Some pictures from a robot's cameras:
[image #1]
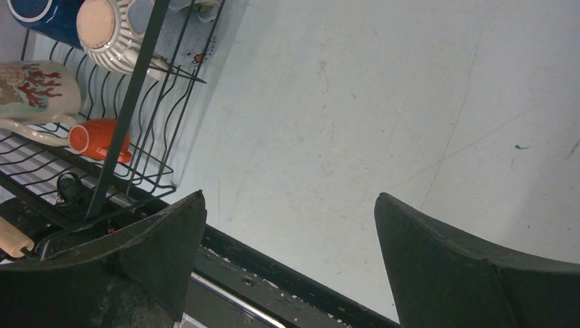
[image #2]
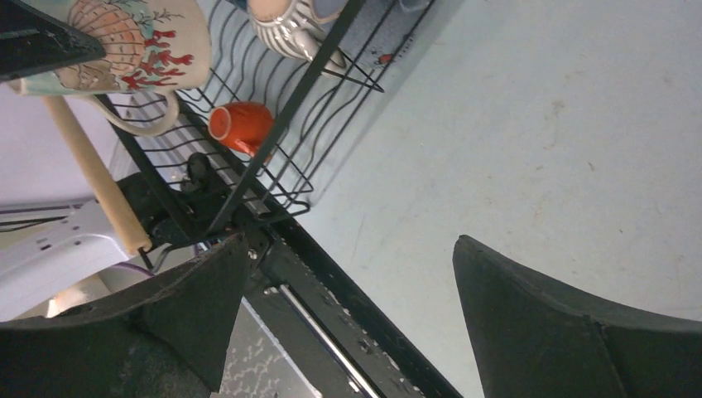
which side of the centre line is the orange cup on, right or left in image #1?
left
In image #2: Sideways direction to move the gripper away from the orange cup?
right
